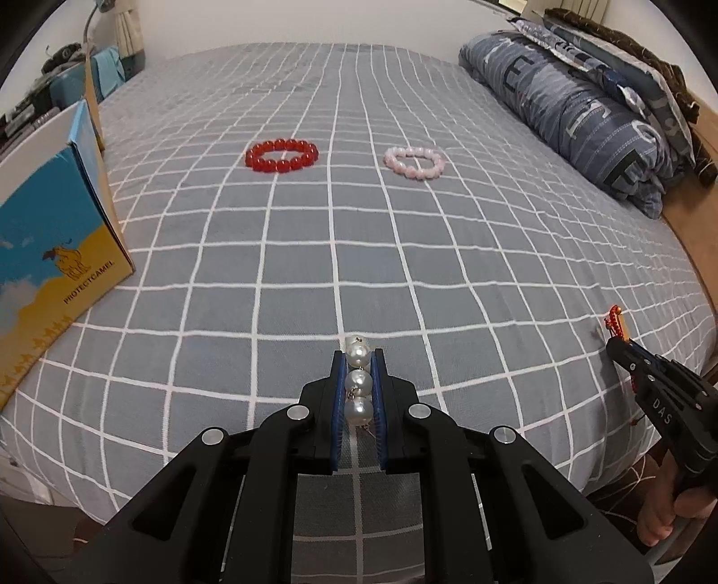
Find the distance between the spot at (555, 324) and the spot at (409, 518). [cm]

18.1

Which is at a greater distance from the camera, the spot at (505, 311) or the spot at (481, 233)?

spot at (481, 233)

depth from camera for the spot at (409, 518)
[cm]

10.0

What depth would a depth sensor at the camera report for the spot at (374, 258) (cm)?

19.4

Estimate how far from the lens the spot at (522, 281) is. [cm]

20.5

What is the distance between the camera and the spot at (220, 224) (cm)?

19.5

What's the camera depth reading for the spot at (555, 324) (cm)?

18.3

